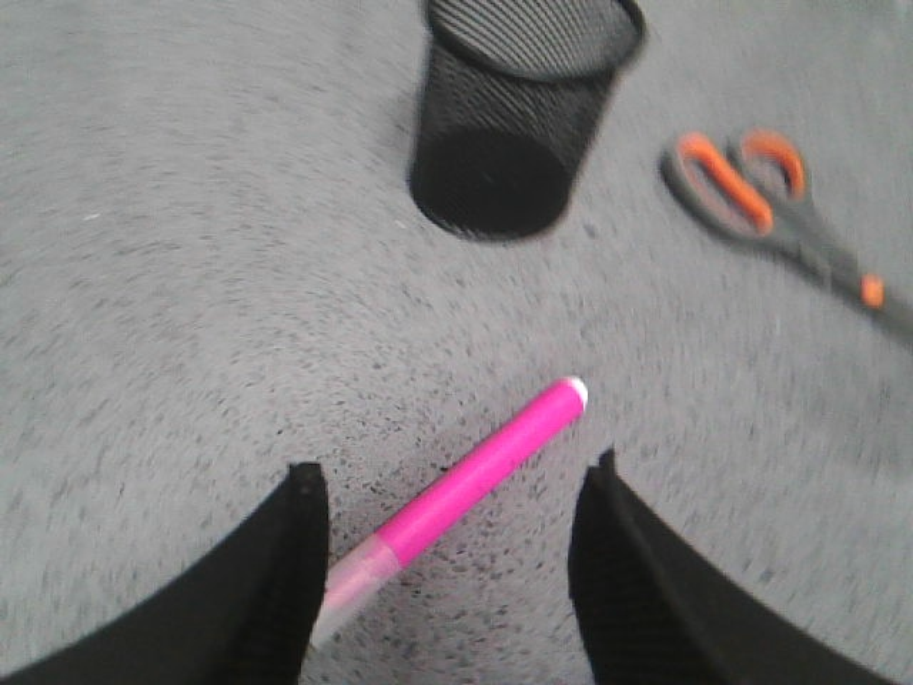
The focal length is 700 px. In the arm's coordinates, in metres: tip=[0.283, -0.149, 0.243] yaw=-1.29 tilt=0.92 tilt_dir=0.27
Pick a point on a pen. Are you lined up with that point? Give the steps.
Pen: pixel (471, 494)
Going straight down, the gripper lands at: (432, 638)
Offset right in the image ~ 0.012 m
Offset up in the image ~ 0.044 m
Image right, in the arm's axes = (cos(yaw), sin(yaw)) = (cos(-1.29), sin(-1.29)) = (0.277, -0.961)
Image up, in the arm's axes = (-sin(yaw), cos(yaw)) = (0.961, 0.277)
Move = offset right * image right + offset up * image up = 0.012 * (0.277, -0.961) + 0.044 * (0.961, 0.277) = (0.046, 0.001) m
Target = tip + move = (0.283, -0.149) + (0.046, 0.001) = (0.329, -0.148) m
Length of the move = sqrt(0.046**2 + 0.001**2) = 0.046 m
Lined up (within 0.02 m)? 0.046 >= 0.02, so no
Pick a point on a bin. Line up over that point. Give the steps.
Bin: pixel (519, 106)
Going straight down, the gripper lands at: (432, 638)
Offset right in the image ~ 0.024 m
Offset up in the image ~ 0.170 m
Image right, in the arm's axes = (cos(yaw), sin(yaw)) = (cos(-1.29), sin(-1.29)) = (0.277, -0.961)
Image up, in the arm's axes = (-sin(yaw), cos(yaw)) = (0.961, 0.277)
Move = offset right * image right + offset up * image up = 0.024 * (0.277, -0.961) + 0.170 * (0.961, 0.277) = (0.170, 0.024) m
Target = tip + move = (0.283, -0.149) + (0.170, 0.024) = (0.453, -0.125) m
Length of the move = sqrt(0.170**2 + 0.024**2) = 0.172 m
Lined up to begin with (within 0.02 m)? 0.172 >= 0.02, so no
